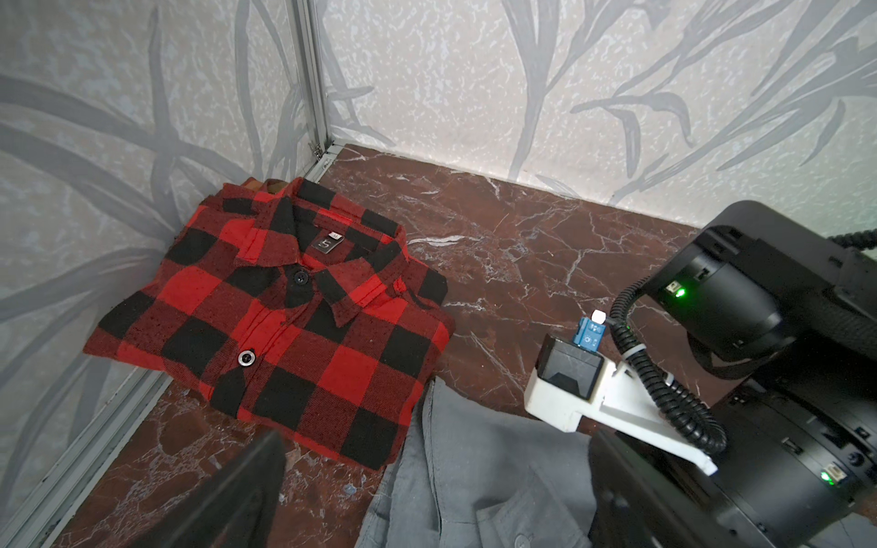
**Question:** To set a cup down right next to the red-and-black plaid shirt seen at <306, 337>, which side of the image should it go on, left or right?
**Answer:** Left.

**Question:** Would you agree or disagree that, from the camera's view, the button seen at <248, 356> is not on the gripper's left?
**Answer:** Disagree.

